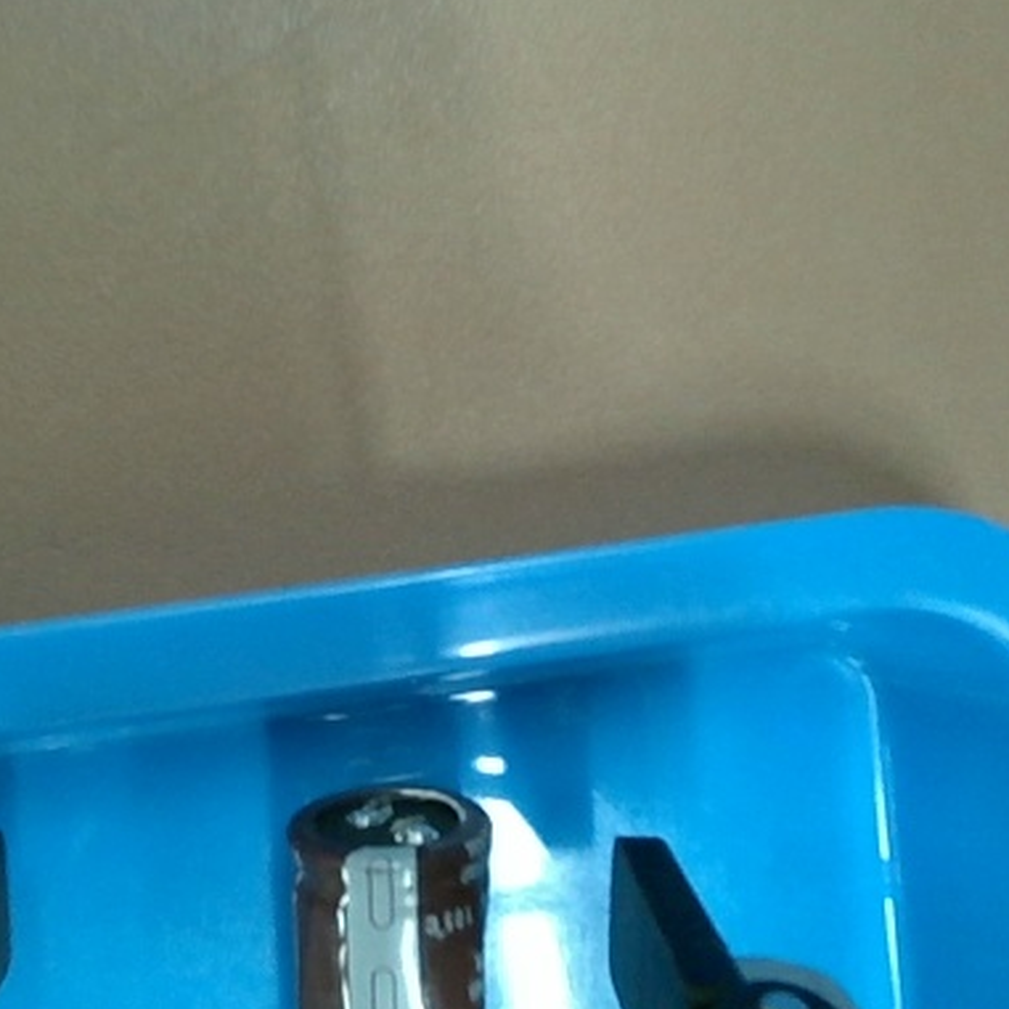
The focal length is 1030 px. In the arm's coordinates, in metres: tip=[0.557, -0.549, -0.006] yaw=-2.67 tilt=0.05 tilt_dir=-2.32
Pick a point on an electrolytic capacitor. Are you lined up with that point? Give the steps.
Electrolytic capacitor: at (387, 954)
Going straight down, the gripper lands at: (309, 892)
Error right in the image ≈ 0.010 m
Error up in the image ≈ 0.005 m (measured in the arm's xy plane; from this camera angle, the point appears below the landing spot)
Image right, in the arm's axes = (cos(yaw), sin(yaw)) = (cos(-2.67), sin(-2.67)) = (-0.891, -0.454)
Image up, in the arm's axes = (-sin(yaw), cos(yaw)) = (0.454, -0.891)
Move = error right × image right + error up × image up = 0.010 × (-0.891, -0.454) + 0.005 × (0.454, -0.891) = (-0.007, -0.009) m
New position = tip + move = (0.557, -0.549) + (-0.007, -0.009) = (0.550, -0.558) m
Length of the move = √((-0.007)² + (-0.009)²) = 0.011 m
Lined up (within 0.02 m)? 0.011 < 0.02, so yes
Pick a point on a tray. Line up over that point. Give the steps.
Tray: at (631, 599)
Going straight down, the gripper lands at: (309, 892)
Error right in the image ≈ 0.043 m
Error up in the image ≈ 0.051 m
Image right, in the arm's axes = (cos(yaw), sin(yaw)) = (cos(-2.67), sin(-2.67)) = (-0.891, -0.454)
Image up, in the arm's axes = (-sin(yaw), cos(yaw)) = (0.454, -0.891)
Move = error right × image right + error up × image up = 0.043 × (-0.891, -0.454) + 0.051 × (0.454, -0.891) = (-0.015, -0.065) m
New position = tip + move = (0.557, -0.549) + (-0.015, -0.065) = (0.542, -0.614) m
Length of the move = √((-0.015)² + (-0.065)²) = 0.067 m
Already lined up (within 0.02 m)? 0.067 ≥ 0.02, so no
